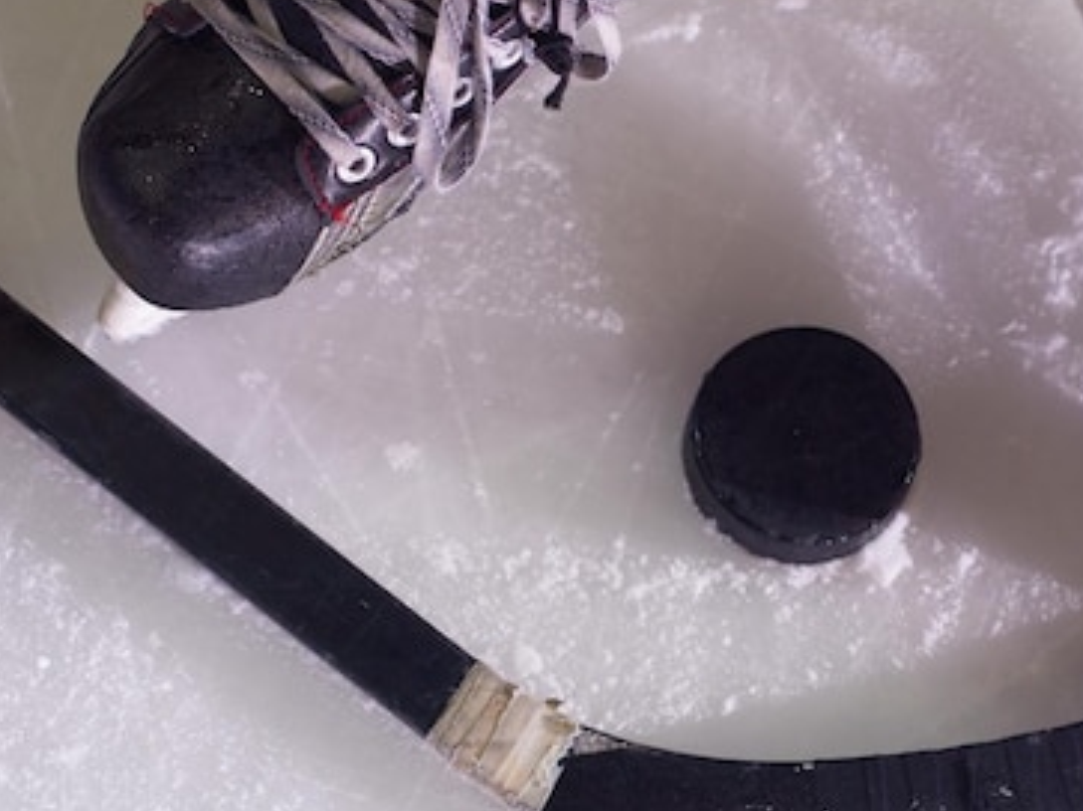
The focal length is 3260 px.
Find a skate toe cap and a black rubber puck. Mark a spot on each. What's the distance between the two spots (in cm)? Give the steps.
Skate toe cap: at (195, 177), depth ≈ 101.3 cm
Black rubber puck: at (801, 445), depth ≈ 109.0 cm
Offset across the image ≈ 20.4 cm
Depth offset = 109.0 - 101.3 = 7.7 cm
Straight-line distance = √(offset across the image² + depth offset²) = √(20.4² + 7.7²) = 21.8 cm
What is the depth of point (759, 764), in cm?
107.2
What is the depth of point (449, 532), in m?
1.104
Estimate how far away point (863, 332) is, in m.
1.142
